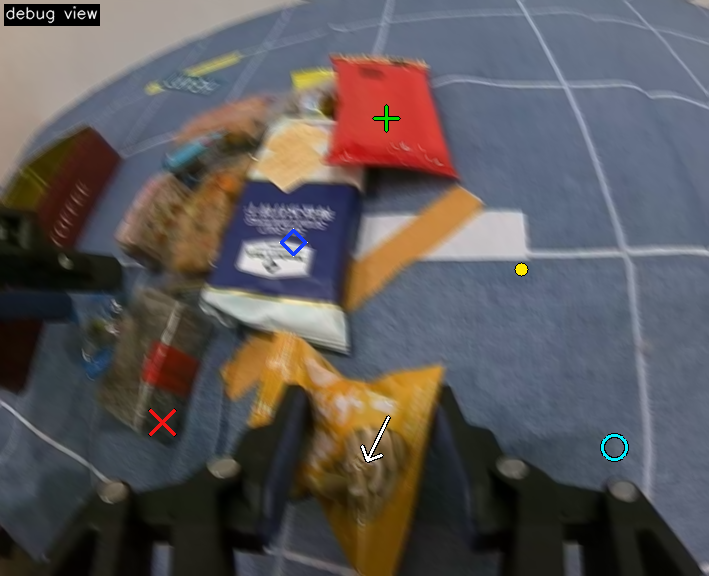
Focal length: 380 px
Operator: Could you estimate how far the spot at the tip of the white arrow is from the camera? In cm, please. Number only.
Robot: 9.6
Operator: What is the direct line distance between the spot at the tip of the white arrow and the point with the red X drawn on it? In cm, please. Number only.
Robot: 9.8
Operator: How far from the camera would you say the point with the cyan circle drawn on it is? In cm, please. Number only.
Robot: 10.0
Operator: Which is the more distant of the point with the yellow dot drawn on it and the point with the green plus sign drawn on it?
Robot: point with the green plus sign drawn on it
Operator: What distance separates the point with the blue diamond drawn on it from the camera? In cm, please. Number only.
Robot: 15.4
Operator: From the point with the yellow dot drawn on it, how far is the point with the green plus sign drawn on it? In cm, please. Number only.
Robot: 10.0
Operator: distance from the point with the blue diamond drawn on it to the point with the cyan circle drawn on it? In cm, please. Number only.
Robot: 14.5
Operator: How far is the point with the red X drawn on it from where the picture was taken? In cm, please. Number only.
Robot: 14.2
